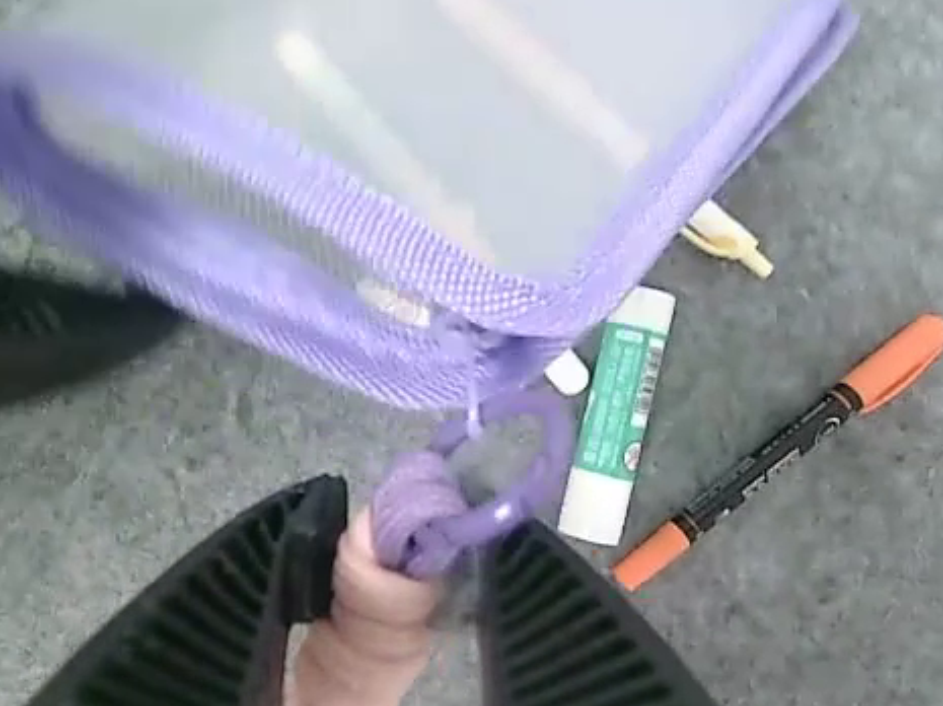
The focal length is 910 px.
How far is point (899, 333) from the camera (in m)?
0.31
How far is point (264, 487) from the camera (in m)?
0.28
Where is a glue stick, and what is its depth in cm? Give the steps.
Location: (617, 412)
Edges: (587, 540), (644, 287)
Apparent size = sqrt((644 - 587)^2 + (540 - 287)^2) = 259 px
Actual size: about 8.5 cm
Depth = focal length * actual size / apparent size = 910 * 8.5 / 259 = 29.9 cm
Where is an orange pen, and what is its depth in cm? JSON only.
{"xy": [785, 453], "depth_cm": 30.4}
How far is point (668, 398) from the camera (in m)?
0.30
